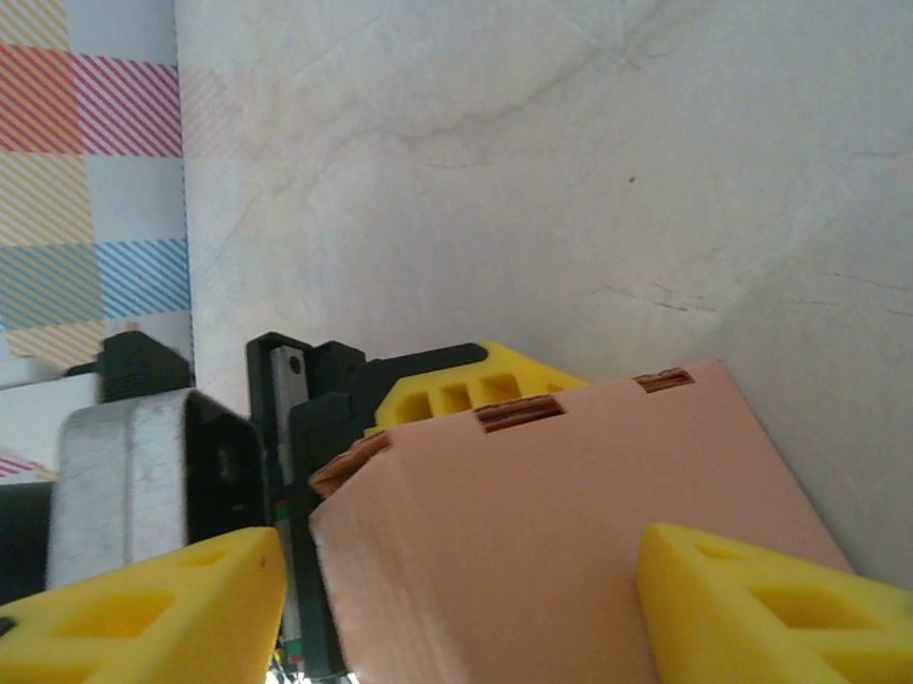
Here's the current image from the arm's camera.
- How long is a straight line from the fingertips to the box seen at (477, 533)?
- About 0.2 inches.
